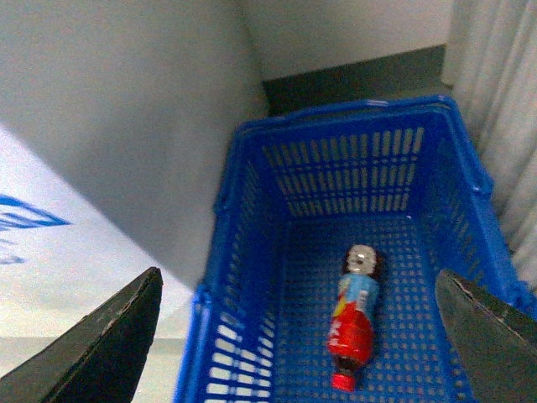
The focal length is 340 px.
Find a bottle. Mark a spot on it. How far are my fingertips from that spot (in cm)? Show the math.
Where the fingertips would meet: pixel (295, 280), depth ≈ 10.0 cm
Bottle: pixel (351, 327), depth ≈ 50.1 cm
Ahead = object depth − fingertip depth = 50.1 − 10.0 = 40.1 cm
Right of the fingertips ≈ 11.6 cm
Down from the fingertips ≈ 16.0 cm
Straight-line distance = √(ahead² + right² + down²) = √(40.1² + 11.6² + 16.0²) = 44.7 cm
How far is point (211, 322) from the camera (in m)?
0.384
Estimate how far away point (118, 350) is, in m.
0.076
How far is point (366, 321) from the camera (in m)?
0.511
